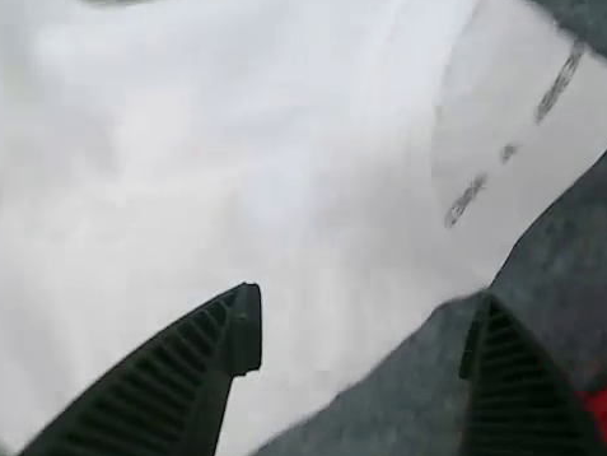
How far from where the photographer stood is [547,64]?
181 millimetres

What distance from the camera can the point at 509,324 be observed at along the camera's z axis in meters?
0.115

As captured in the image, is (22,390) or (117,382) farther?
(22,390)

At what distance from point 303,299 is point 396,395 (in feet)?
0.160

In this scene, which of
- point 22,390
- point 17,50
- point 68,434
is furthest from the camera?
point 22,390

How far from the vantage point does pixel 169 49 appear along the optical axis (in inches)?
6.65

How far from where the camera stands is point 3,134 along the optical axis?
17.3cm

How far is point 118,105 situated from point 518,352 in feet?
0.427

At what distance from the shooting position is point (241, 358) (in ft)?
0.399

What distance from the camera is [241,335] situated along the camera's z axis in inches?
4.75

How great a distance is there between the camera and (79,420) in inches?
3.50

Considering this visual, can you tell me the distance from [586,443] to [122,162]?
0.143m

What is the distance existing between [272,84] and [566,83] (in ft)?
0.309

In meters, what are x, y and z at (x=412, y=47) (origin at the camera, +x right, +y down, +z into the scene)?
(0.034, -0.056, 0.177)

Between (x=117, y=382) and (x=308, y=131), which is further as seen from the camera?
(x=308, y=131)

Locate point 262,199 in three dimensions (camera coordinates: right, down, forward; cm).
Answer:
(-1.3, -0.9, 18.4)

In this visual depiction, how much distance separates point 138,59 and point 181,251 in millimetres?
61

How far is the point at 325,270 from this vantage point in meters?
0.192

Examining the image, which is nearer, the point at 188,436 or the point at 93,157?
the point at 188,436

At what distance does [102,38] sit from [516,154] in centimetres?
13.4

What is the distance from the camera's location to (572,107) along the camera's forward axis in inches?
7.29

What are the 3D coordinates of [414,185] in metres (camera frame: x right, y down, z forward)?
(0.036, -0.014, 0.187)

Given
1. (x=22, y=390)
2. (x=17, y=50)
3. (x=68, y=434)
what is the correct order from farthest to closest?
1. (x=22, y=390)
2. (x=17, y=50)
3. (x=68, y=434)
